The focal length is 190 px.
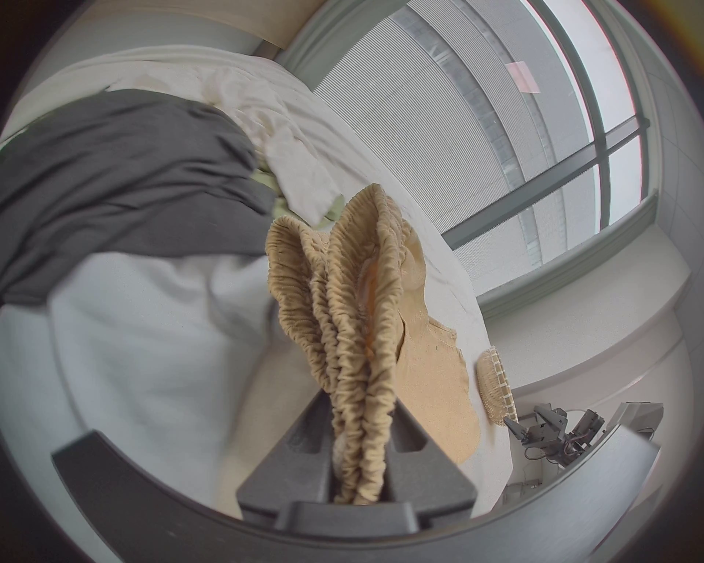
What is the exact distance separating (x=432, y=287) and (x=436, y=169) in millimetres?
986

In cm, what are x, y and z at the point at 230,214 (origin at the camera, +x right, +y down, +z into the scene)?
(-8.6, -4.8, 11.7)

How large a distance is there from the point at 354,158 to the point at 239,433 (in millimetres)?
623

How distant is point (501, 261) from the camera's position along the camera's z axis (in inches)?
59.79

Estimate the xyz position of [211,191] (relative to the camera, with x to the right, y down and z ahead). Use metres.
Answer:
(-0.100, -0.065, 0.108)

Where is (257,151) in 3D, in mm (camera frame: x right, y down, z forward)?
(-106, -147, 174)

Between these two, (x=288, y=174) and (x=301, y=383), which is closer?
(x=301, y=383)

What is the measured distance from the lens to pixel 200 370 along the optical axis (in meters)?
0.082

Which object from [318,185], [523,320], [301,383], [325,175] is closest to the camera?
[301,383]

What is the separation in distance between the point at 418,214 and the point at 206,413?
1.015m

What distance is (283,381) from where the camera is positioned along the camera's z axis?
0.115 metres

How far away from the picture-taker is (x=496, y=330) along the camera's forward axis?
62.94 inches

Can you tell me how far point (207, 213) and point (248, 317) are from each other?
2.98 inches

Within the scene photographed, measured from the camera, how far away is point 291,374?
11.9 cm

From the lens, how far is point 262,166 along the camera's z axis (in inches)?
7.09

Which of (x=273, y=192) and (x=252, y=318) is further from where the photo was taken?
(x=273, y=192)

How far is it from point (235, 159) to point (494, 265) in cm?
212.3

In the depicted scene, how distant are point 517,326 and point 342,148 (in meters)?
2.101

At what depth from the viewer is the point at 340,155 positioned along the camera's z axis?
419mm

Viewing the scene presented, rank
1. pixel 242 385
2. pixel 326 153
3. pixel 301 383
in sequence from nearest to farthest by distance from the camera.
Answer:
pixel 242 385 → pixel 301 383 → pixel 326 153

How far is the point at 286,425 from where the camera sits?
10.3cm

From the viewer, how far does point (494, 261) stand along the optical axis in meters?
1.552

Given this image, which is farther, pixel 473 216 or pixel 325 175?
pixel 473 216
